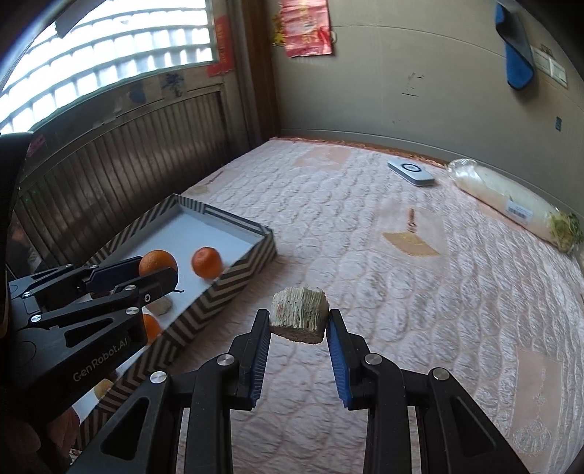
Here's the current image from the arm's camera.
Does the gap between the lens and point <200, 335> exceed 0.1 meters? Return a boolean. True
Say the depth of the orange at <157, 261>. Measure in metres. 0.145
What depth would a depth sensor at the camera report for the tray at <233, 281> in metres? 0.205
Estimate depth: point <288, 282>. Measure in metres. 0.225
How far does point <235, 178> lie from the point of view of this shot in metres? 0.443
How much further away from here is point <421, 111> than point <242, 435> in metres? 0.429
